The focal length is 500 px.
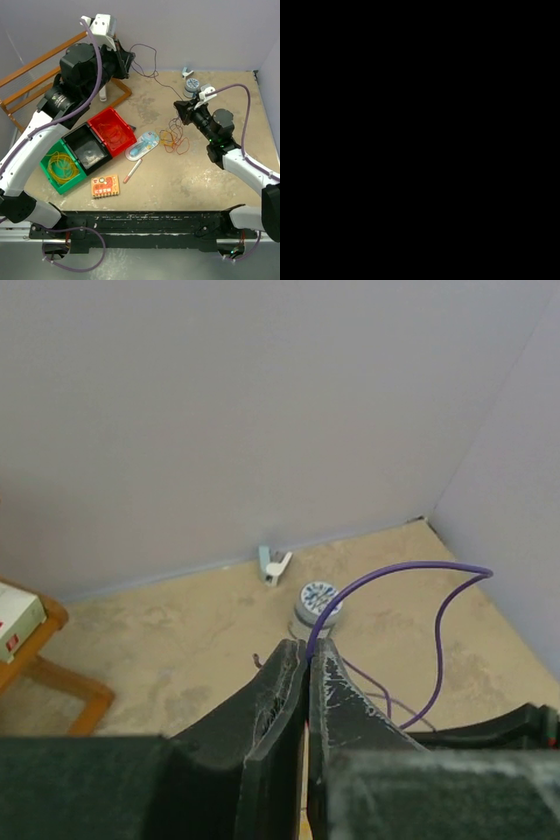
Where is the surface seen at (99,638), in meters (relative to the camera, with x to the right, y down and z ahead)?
(-0.228, 0.101, 0.668)

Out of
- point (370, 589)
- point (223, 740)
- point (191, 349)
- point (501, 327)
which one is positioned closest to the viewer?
point (223, 740)

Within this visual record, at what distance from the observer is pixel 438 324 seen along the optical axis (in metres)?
0.617

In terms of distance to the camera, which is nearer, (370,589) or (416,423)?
(416,423)

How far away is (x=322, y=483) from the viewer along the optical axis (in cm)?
75.5

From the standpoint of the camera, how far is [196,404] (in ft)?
1.836

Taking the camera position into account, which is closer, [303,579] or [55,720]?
[55,720]

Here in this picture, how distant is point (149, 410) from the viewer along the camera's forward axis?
541mm

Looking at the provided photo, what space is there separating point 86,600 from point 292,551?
31.4 centimetres

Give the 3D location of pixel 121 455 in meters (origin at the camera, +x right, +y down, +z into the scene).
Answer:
(-0.170, -0.114, 0.569)

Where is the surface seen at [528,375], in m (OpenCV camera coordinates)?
(0.380, -0.282, 0.730)

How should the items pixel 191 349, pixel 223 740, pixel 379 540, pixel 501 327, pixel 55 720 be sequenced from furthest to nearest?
pixel 379 540, pixel 501 327, pixel 55 720, pixel 191 349, pixel 223 740

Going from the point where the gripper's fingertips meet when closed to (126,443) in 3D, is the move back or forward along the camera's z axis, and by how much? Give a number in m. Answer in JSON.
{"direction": "forward", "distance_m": 0.412}

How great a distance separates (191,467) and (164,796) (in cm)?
60.9

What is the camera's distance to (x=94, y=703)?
1.919 feet

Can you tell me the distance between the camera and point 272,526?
2.546 ft

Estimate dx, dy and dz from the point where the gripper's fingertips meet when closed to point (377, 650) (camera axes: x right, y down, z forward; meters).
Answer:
(0.136, 0.107, 0.581)

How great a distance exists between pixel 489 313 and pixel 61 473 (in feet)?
1.853

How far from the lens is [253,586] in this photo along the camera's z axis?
0.769m

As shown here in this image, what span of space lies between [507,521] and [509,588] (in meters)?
0.120

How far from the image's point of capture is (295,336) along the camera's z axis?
546mm

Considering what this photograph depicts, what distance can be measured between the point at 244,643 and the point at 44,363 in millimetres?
403

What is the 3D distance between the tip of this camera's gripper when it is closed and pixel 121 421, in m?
0.456

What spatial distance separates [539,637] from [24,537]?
76.8 centimetres

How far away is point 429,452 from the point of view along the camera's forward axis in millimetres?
810

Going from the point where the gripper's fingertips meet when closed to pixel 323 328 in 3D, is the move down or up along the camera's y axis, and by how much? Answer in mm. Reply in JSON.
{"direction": "up", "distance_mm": 281}

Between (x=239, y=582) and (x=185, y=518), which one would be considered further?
(x=239, y=582)
